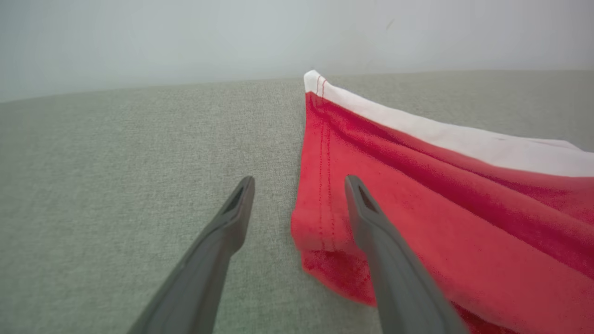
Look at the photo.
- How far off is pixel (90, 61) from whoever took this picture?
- About 30.5cm.
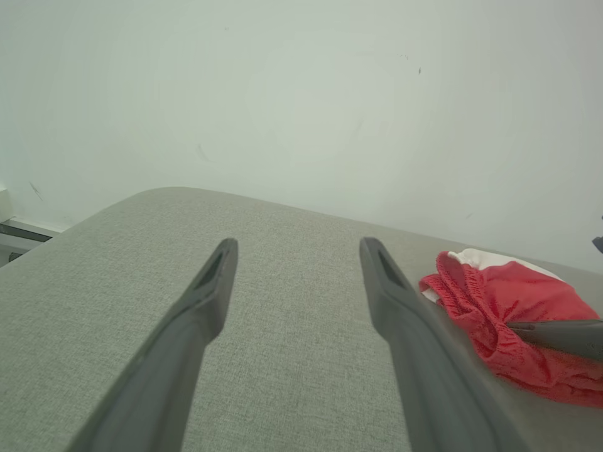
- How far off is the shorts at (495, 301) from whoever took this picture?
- About 27.7cm.
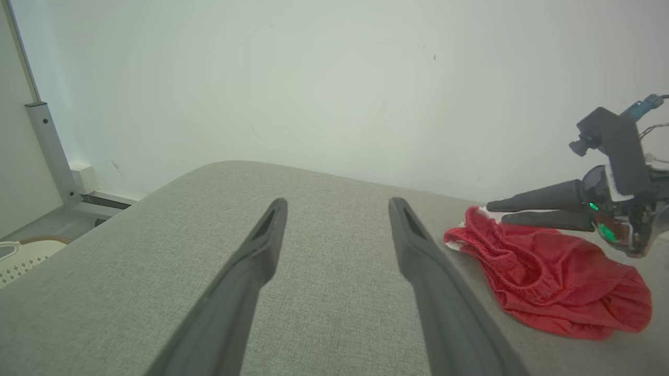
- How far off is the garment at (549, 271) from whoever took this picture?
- About 23.8cm.
